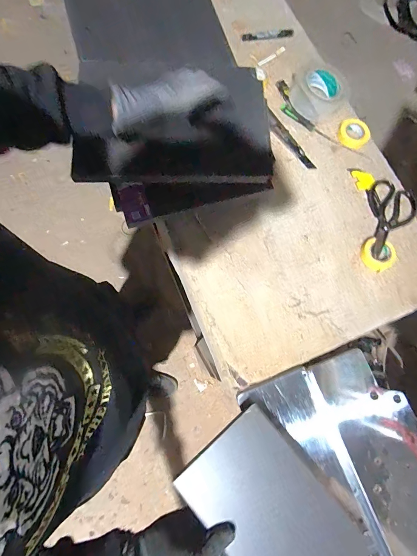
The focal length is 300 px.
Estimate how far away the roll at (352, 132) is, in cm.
66.5
